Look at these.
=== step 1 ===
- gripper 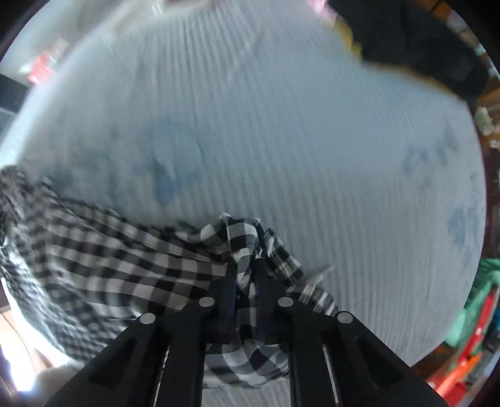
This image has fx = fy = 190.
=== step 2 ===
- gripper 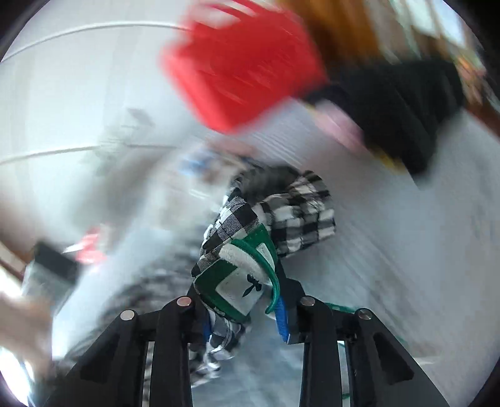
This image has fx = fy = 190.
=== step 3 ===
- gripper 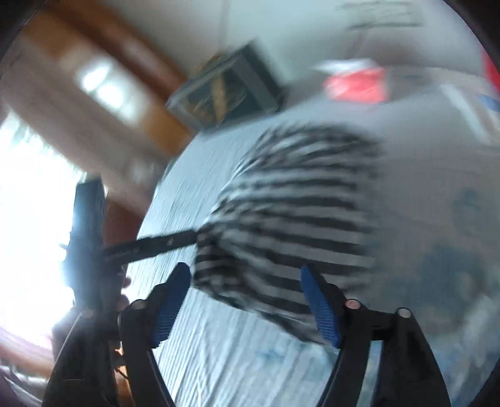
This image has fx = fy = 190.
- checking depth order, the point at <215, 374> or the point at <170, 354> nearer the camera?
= point at <215, 374>
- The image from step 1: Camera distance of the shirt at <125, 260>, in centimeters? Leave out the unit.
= 12.1
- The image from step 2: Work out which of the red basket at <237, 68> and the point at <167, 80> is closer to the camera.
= red basket at <237, 68>
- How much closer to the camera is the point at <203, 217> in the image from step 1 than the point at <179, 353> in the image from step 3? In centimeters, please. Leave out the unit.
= 10.7
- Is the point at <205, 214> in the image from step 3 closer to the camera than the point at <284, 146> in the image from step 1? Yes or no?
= no
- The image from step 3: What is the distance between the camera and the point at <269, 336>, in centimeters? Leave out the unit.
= 20.0
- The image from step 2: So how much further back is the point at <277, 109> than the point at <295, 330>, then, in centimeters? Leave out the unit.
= 30.0
